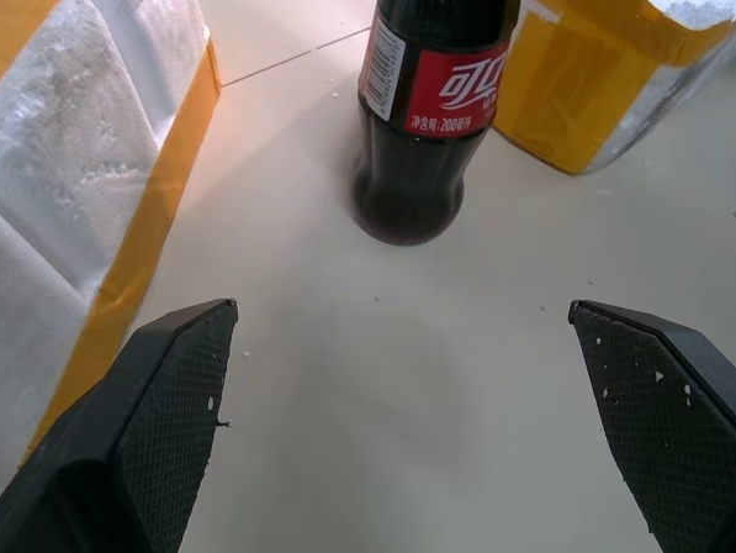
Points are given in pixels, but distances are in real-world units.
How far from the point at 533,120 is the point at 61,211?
218 millimetres

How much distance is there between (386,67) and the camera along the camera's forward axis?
16.2 centimetres

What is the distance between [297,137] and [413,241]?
0.086 metres

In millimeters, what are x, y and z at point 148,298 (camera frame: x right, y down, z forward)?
(-94, 9, 206)

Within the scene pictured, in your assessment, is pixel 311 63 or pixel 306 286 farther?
pixel 311 63

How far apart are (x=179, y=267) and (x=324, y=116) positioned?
115 mm

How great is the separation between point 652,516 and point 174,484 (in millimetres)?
73

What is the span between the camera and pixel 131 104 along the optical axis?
18.1 cm

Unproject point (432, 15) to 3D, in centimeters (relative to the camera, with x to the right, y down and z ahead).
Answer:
(1.9, -7.8, 14.4)

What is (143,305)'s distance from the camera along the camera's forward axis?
0.669 ft

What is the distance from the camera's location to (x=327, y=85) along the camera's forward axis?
0.910 feet

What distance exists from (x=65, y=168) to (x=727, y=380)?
17.3 centimetres

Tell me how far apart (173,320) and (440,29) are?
117 millimetres

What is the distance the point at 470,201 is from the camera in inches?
9.72

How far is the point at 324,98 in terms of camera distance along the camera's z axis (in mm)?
273

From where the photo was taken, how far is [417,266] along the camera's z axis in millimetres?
226

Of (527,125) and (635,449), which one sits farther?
(527,125)

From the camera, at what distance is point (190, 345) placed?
0.076 metres

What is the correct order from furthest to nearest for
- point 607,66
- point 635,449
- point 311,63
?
point 311,63, point 607,66, point 635,449

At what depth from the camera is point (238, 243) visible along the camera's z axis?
223 millimetres

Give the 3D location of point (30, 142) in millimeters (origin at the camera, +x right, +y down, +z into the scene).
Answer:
(-96, -38, 134)

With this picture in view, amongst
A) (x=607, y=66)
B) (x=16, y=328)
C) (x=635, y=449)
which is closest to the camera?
(x=635, y=449)

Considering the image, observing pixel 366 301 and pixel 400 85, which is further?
pixel 366 301
